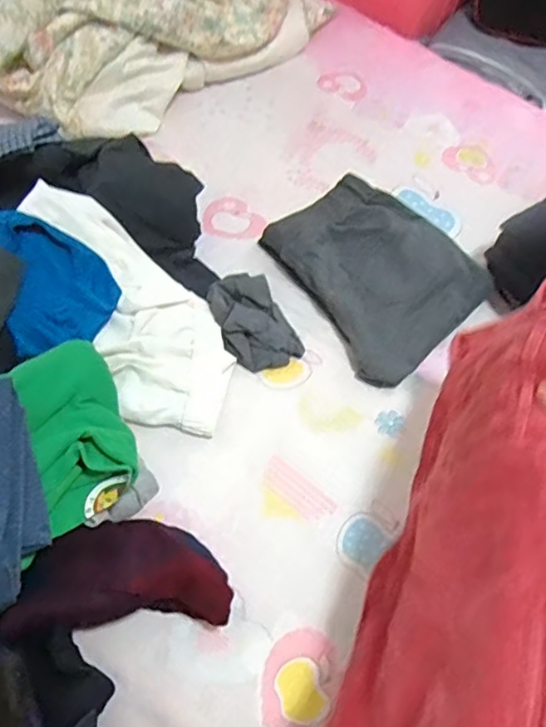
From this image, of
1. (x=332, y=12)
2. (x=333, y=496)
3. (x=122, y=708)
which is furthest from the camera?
(x=332, y=12)

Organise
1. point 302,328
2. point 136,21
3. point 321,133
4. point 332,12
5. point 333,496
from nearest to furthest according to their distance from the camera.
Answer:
1. point 333,496
2. point 302,328
3. point 136,21
4. point 321,133
5. point 332,12

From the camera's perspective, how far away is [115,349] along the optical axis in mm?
740

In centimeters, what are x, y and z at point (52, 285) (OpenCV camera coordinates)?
(-27.7, -9.9, 71.2)

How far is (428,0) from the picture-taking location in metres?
1.341

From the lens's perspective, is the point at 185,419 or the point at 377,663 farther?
the point at 185,419

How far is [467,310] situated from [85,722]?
695mm

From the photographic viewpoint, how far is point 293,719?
0.560m

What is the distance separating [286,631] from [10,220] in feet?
1.902

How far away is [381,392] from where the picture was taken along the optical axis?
2.571ft

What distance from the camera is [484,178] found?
3.522 feet

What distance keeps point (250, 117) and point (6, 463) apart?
0.847m

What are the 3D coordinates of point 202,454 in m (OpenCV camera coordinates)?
(-0.086, 0.110, 0.698)

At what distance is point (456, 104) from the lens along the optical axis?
118.4 cm

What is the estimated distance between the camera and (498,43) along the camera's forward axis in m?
1.386

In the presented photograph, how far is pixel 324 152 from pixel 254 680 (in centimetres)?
88.9

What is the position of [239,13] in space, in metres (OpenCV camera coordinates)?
(-0.066, -0.687, 1.116)

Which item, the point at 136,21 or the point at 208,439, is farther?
the point at 136,21

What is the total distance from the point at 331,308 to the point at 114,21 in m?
0.653

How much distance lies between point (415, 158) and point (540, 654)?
896 mm

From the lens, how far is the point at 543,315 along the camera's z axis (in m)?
0.524

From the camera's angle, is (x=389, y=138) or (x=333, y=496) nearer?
(x=333, y=496)

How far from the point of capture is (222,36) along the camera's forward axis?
1080 mm
